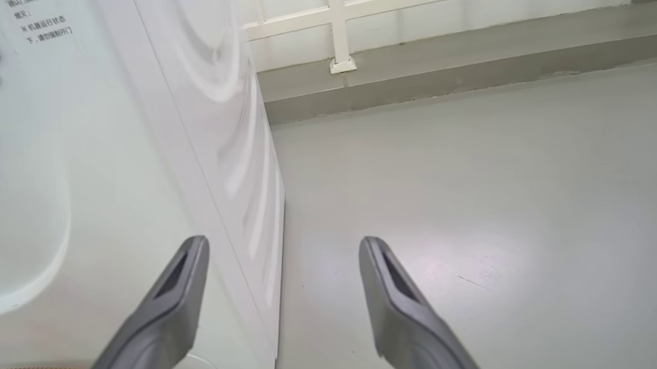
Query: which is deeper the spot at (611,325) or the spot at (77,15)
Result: the spot at (611,325)
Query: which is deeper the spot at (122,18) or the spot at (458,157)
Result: the spot at (458,157)
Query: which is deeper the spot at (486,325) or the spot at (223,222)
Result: the spot at (486,325)
